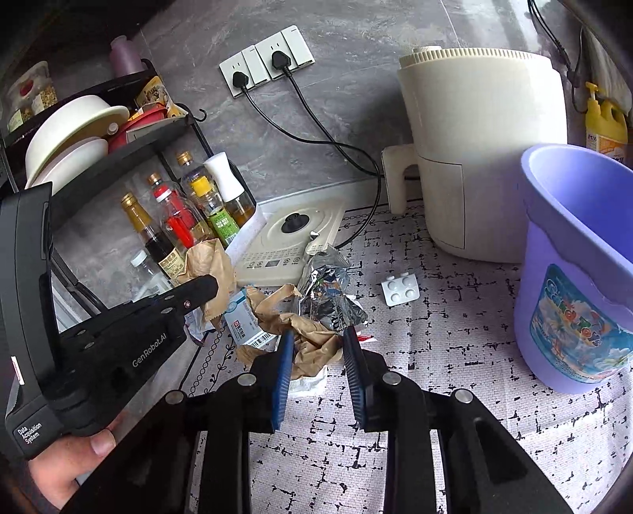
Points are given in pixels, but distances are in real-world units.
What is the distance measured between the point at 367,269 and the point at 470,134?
0.23 m

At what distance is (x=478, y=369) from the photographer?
0.592 ft

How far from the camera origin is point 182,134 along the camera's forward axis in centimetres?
44.6

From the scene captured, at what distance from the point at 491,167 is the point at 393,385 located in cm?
22.4

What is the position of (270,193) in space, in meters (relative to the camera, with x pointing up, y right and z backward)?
(0.180, -0.107, -0.537)

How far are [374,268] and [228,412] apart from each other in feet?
0.98

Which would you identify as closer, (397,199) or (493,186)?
(493,186)

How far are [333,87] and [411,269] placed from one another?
1.110ft

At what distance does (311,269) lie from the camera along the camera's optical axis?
0.29 metres

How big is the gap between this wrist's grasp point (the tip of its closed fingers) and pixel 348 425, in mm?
128

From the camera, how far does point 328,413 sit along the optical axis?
0.21 m

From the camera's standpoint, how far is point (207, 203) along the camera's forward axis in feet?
1.45

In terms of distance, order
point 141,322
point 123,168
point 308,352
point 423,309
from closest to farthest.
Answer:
point 141,322, point 308,352, point 423,309, point 123,168

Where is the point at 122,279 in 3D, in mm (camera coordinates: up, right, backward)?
(-18, -432, -416)

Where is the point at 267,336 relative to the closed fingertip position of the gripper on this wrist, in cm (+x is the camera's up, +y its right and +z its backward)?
(-4.6, -6.3, -16.7)

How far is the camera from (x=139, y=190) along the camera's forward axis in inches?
17.82

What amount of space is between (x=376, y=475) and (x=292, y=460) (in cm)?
8.2

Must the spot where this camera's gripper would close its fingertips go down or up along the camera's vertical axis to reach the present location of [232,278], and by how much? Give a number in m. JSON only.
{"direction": "up", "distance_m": 0.030}

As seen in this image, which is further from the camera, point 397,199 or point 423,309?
point 397,199

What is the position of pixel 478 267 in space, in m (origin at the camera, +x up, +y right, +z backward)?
(0.004, 0.208, -0.263)

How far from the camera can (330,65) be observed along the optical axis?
1.018 ft

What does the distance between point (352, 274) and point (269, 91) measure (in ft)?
1.23

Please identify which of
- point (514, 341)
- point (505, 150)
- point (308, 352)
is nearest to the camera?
point (308, 352)

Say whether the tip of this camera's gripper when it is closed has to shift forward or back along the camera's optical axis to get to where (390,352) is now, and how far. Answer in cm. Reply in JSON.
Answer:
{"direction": "forward", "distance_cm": 10.4}

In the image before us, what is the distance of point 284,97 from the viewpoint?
0.37 m

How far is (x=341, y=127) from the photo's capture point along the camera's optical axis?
1.295 ft

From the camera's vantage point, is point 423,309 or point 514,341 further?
point 423,309
